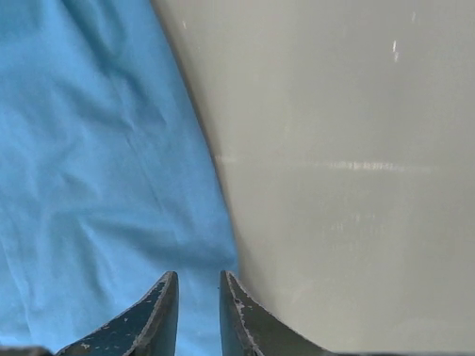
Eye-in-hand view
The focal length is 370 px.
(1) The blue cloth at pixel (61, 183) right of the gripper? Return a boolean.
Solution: false
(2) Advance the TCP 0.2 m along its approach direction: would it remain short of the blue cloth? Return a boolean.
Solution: false
